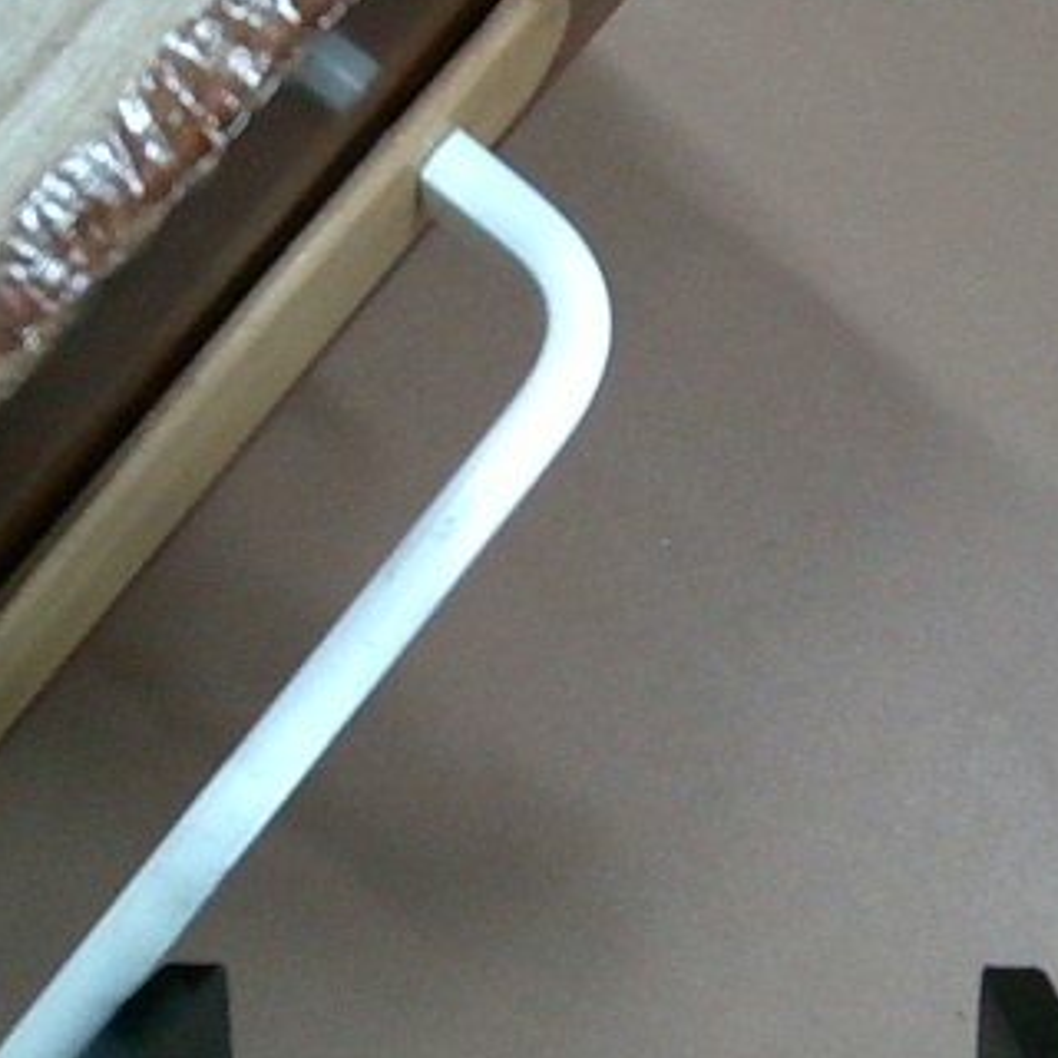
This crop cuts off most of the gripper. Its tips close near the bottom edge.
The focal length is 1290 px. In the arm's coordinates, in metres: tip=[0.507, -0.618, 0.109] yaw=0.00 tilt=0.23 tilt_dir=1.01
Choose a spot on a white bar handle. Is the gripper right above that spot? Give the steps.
White bar handle: at (477, 196)
Going straight down, the gripper lands at: (569, 893)
Gap right in the picture ~ -0.014 m
Gap up in the picture ~ 0.096 m
Picture right, in the arm's axes = (cos(yaw), sin(yaw)) = (cos(0.00), sin(0.00)) = (1.000, 0.000)
Picture up, in the arm's axes = (-sin(yaw), cos(yaw)) = (0.000, 1.000)
Move = gap right * picture right + gap up * picture up = -0.014 * (1.000, 0.000) + 0.096 * (0.000, 1.000) = (-0.014, 0.096) m
New position = tip + move = (0.507, -0.618) + (-0.014, 0.096) = (0.493, -0.522) m
Distance to move = sqrt((-0.014)**2 + 0.096**2) = 0.097 m
Lined up (within 0.02 m)? 0.097 >= 0.02, so no
